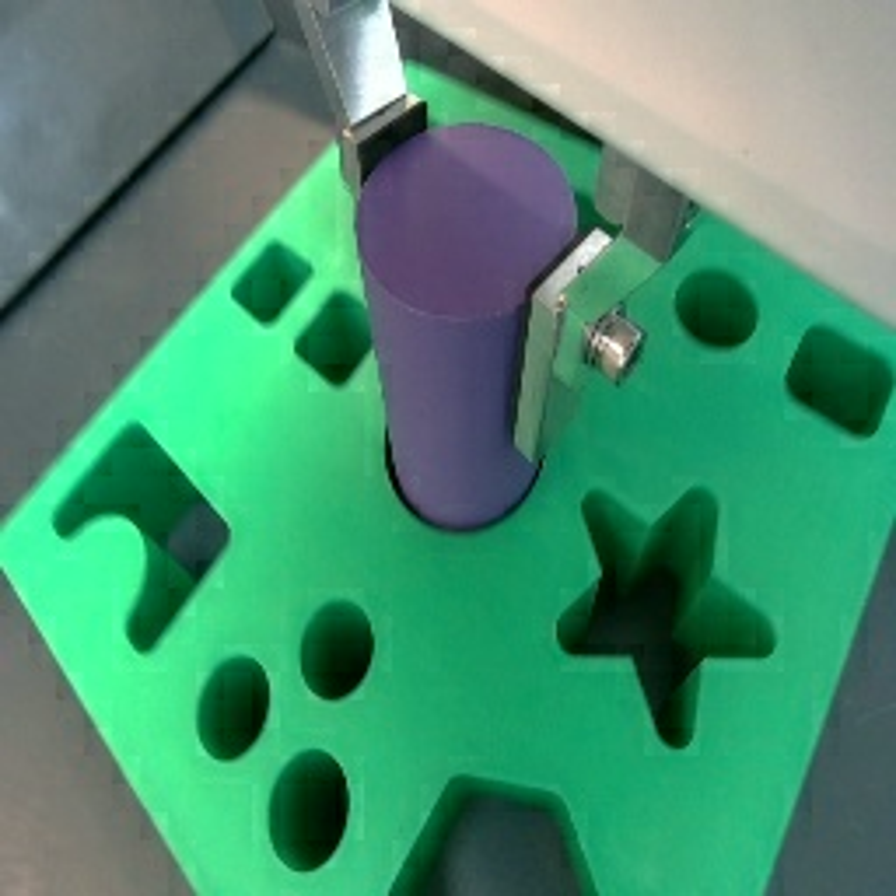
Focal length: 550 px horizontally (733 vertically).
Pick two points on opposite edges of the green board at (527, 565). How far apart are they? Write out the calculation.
Physical size ~ 26.0 cm
Edge pixels: (38, 484), (857, 620)
Apparent size = sqrt((857 - 38)**2 + (620 - 484)**2) = 830 px
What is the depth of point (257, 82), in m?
0.358
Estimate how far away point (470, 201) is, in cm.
12.5
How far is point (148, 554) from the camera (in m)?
0.180
